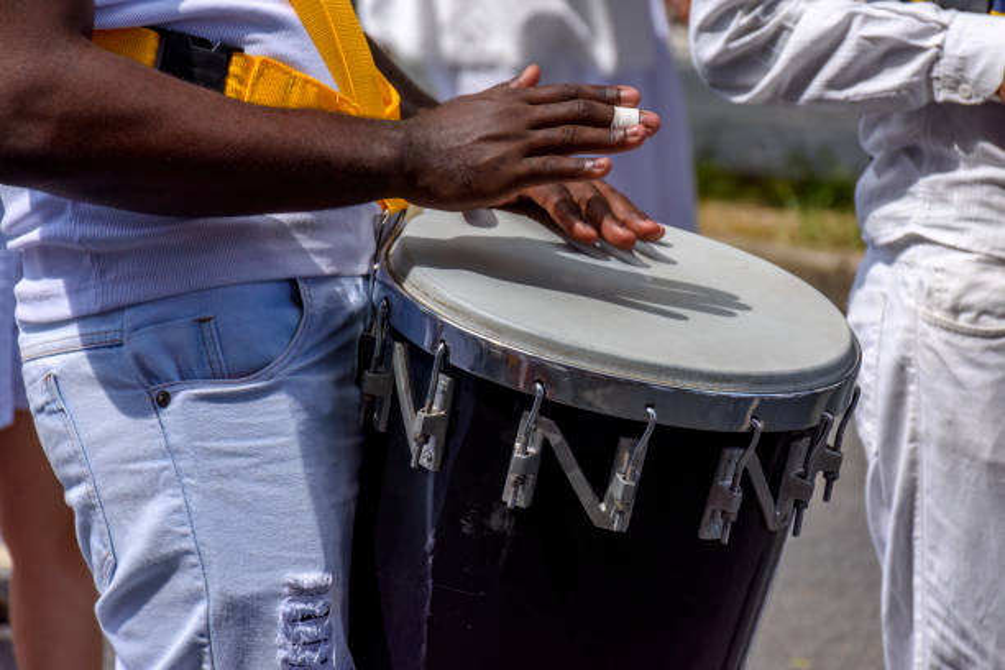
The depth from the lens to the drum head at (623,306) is 149 cm.
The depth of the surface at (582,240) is 158 cm.
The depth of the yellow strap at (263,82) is 144 cm.
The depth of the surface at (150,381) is 144 cm.
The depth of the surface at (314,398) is 149 cm.
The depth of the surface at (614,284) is 153 cm.
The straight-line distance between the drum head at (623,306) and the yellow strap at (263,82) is 31 cm.
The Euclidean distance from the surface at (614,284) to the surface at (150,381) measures 36 cm.
